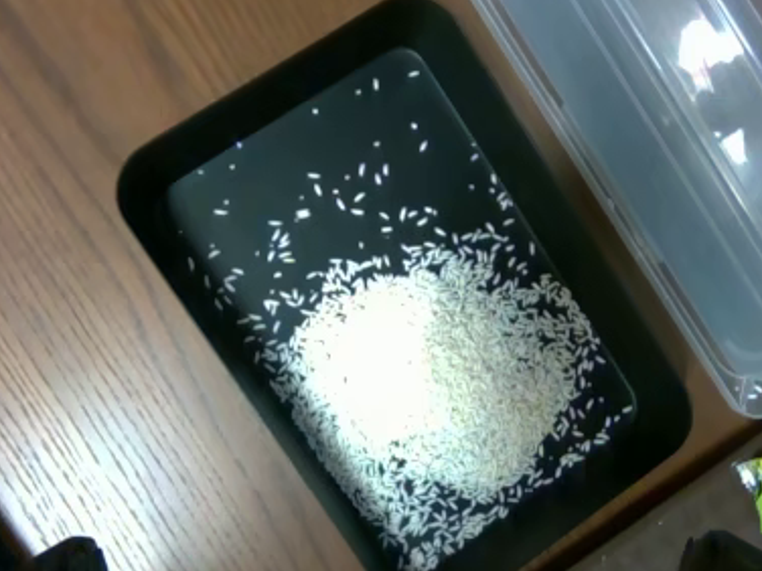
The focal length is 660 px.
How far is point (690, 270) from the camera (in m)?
0.351
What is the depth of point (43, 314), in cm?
32.9
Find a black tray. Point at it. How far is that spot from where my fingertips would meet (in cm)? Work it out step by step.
Where the fingertips would meet: at (385, 570), depth: about 9.5 cm
Black tray: at (408, 23), depth: about 34.5 cm
Ahead = object depth - fingertip depth = 34.5 - 9.5 = 25.0 cm
Right of the fingertips: about 0.9 cm
Down from the fingertips: about -19.9 cm
Distance = sqrt(ahead^2 + right^2 + down^2) = sqrt(25.0^2 + 0.9^2 + (-19.9)^2) = 32.0 cm
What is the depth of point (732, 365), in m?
0.371
